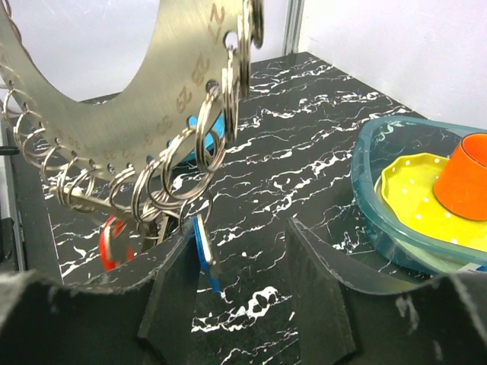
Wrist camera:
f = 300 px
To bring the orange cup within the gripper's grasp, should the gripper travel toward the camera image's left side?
No
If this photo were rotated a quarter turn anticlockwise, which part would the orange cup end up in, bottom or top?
Top
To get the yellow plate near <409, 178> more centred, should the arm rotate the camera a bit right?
Yes
